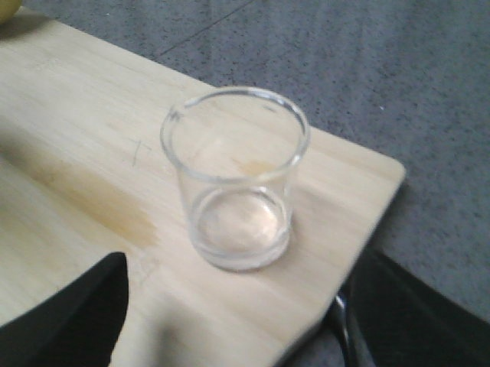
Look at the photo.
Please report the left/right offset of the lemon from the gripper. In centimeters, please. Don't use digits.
eighteen centimetres to the left
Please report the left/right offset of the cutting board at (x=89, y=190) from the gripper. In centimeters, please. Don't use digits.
eight centimetres to the left
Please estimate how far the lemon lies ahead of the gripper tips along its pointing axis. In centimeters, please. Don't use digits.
twenty-one centimetres
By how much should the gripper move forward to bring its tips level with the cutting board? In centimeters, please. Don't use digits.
seven centimetres
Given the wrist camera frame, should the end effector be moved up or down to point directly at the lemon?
up
